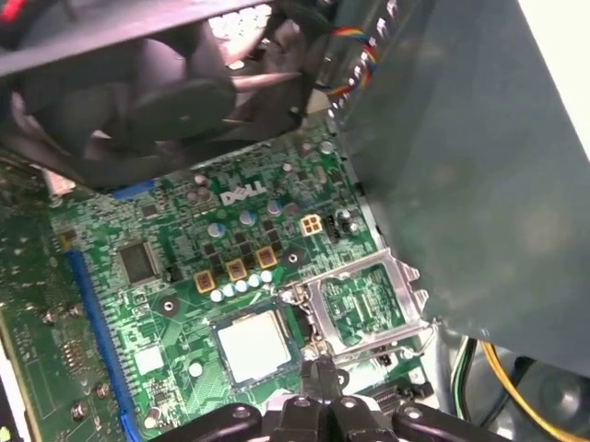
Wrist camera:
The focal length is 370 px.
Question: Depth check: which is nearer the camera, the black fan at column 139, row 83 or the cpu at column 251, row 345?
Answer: The black fan.

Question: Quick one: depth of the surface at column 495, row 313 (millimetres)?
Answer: 141 mm.

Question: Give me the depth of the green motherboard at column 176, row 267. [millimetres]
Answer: 206 mm.

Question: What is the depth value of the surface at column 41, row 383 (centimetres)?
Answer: 13.5 cm.

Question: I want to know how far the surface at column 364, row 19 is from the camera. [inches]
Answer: 5.9 in.

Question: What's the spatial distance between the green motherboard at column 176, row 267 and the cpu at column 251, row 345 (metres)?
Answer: 0.061 m.

